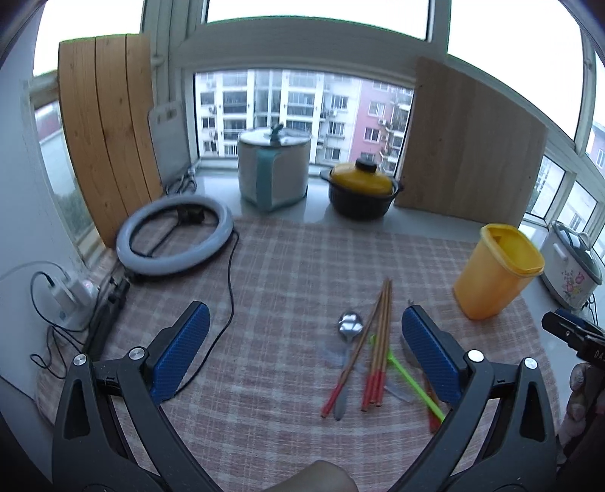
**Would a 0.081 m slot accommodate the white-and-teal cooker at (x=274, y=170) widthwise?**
No

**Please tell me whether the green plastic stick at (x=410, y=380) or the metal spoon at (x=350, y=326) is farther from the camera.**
The metal spoon

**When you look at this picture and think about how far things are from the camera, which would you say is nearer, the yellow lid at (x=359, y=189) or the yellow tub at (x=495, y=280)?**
The yellow tub

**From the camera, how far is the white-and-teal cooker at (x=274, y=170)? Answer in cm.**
44.8 cm

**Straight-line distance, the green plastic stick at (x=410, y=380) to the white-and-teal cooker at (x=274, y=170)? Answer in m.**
0.430 m

